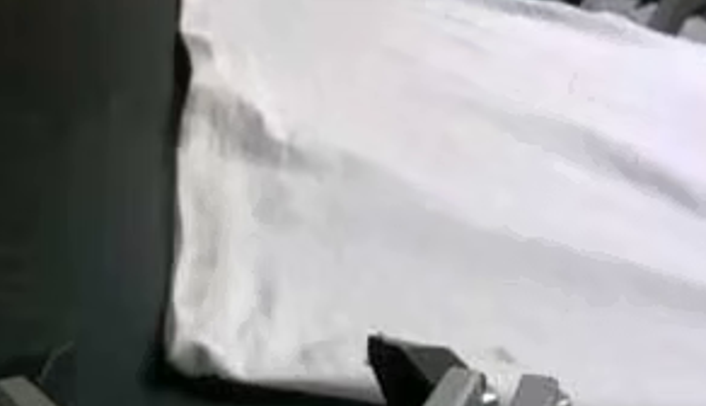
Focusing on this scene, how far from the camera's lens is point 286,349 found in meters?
0.267

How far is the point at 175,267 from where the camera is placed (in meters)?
0.283

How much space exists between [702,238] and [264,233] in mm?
245

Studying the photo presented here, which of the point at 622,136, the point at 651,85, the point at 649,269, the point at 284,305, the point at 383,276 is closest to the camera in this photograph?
the point at 284,305

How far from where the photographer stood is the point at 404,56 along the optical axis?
50.6 centimetres

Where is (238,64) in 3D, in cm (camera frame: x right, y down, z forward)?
(-6.3, -7.5, 42.6)

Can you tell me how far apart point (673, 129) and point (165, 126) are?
348mm

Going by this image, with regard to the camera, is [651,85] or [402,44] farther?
[651,85]

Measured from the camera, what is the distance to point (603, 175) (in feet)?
1.534

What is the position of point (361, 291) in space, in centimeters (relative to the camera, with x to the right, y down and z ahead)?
(0.2, 3.3, 31.2)

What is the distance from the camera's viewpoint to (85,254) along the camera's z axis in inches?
10.73

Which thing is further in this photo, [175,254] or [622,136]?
[622,136]

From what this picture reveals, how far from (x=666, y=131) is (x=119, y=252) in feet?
1.279

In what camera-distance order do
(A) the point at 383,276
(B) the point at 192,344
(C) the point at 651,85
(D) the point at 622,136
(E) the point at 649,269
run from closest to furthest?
(B) the point at 192,344, (A) the point at 383,276, (E) the point at 649,269, (D) the point at 622,136, (C) the point at 651,85

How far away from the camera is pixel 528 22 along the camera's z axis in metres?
0.629

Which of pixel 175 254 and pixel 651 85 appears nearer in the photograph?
pixel 175 254

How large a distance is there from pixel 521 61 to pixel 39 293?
396 mm

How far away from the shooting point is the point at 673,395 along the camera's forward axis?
32.5 cm

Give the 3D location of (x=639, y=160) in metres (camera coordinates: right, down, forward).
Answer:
(0.161, -0.025, 0.499)

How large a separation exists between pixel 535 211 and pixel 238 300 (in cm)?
18.5

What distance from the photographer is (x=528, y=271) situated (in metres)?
0.365

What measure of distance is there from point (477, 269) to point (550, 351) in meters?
0.047

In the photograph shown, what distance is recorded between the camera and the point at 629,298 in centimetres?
37.3
